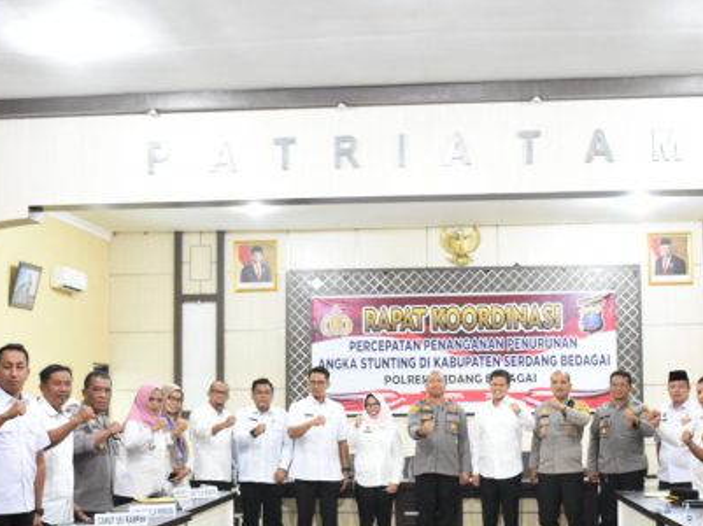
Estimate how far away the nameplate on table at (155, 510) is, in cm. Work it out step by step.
Opposite edges: (127, 509), (177, 509)
Physical span ≈ 27.1 cm
Span in the image = 177 - 127 = 50 px
Focal length ≈ 950 px
Depth = focal length · physical span / span in the image = 950 · 27.1 / 50 = 514.9 cm
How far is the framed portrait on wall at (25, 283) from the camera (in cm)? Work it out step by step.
Opposite edges: (29, 262), (19, 309)
Physical span ≈ 38.6 cm
Span in the image = √((29 - 19)² + (309 - 262)²) = 48 px
Depth = focal length · physical span / span in the image = 950 · 38.6 / 48 = 764.0 cm
